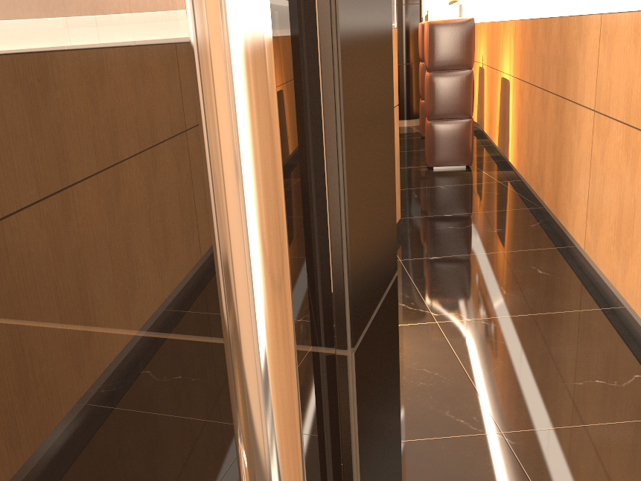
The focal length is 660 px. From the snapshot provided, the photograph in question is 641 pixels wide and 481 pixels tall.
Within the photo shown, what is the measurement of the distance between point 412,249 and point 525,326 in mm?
1369

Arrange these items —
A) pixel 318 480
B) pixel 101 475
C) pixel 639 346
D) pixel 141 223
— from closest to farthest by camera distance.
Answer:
pixel 101 475, pixel 141 223, pixel 318 480, pixel 639 346

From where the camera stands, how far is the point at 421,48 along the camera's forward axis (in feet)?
28.5

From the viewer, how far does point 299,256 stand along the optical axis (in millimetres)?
738

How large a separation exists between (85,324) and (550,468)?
230 centimetres

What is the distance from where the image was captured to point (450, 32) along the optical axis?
6.60 metres

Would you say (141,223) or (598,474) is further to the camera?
(598,474)

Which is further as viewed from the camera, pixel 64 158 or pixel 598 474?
pixel 598 474

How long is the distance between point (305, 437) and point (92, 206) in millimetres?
566

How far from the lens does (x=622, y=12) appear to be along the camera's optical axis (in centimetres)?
330

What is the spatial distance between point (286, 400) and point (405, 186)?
6.25 m

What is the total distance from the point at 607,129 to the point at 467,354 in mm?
1473

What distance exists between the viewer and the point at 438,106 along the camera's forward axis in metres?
6.83

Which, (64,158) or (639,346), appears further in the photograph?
(639,346)

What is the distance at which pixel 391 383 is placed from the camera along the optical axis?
145cm

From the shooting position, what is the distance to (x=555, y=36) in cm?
468

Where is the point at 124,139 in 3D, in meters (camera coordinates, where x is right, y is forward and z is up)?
(-0.08, 0.28, 0.04)

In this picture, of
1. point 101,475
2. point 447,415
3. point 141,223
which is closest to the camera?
point 101,475

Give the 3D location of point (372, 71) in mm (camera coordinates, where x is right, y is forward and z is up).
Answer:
(91, 1169, 296)

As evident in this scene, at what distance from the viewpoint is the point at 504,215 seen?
5.23 meters

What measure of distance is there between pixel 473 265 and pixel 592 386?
152 cm

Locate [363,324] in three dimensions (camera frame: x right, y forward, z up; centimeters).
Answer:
(8, 117, -15)

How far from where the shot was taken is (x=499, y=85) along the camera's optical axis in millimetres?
7357
